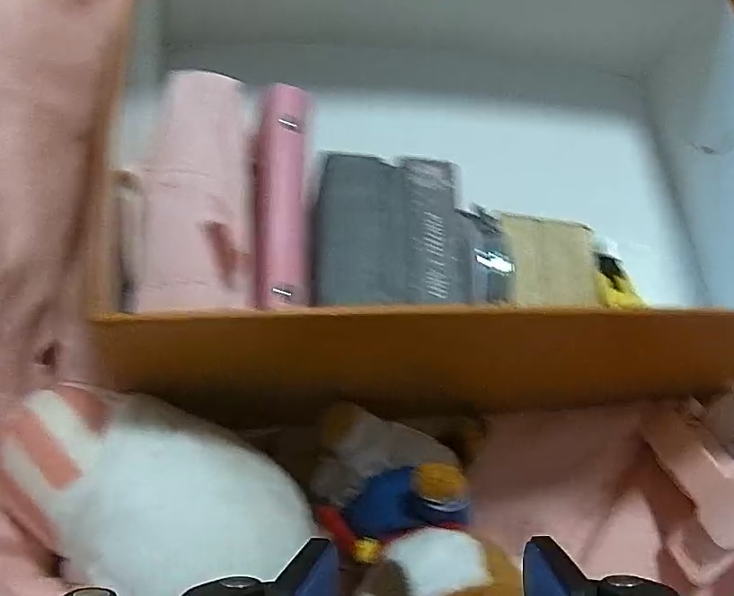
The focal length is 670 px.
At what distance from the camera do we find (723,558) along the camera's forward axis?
0.233 m

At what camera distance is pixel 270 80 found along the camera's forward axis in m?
0.347

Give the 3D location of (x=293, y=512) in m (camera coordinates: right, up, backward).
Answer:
(-0.023, -0.063, -0.193)

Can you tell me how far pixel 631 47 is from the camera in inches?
14.63

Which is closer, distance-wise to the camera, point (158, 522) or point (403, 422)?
point (158, 522)

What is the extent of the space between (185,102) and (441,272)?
0.111 meters

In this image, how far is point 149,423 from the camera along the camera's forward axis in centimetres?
19.1

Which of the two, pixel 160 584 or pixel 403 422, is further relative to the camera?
pixel 403 422

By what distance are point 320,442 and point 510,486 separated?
91 mm

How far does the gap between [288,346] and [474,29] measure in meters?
0.252

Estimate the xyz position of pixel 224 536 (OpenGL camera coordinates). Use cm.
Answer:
(-4.0, -6.4, -17.2)

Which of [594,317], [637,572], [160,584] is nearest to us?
[160,584]

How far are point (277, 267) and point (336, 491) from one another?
0.271ft

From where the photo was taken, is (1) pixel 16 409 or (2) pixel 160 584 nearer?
(2) pixel 160 584

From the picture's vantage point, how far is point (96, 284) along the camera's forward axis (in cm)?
16.5

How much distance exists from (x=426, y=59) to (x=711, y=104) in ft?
0.539

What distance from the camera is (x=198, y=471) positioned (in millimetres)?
183

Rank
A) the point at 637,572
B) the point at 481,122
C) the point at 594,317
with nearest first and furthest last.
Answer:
the point at 594,317 < the point at 637,572 < the point at 481,122

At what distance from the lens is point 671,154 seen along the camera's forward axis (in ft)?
1.226

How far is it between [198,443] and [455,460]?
0.100 meters

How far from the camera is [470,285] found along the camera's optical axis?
24.5 centimetres

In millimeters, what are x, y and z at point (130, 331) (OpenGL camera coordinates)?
(-61, -7, -166)

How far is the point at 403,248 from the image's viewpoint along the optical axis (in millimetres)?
235
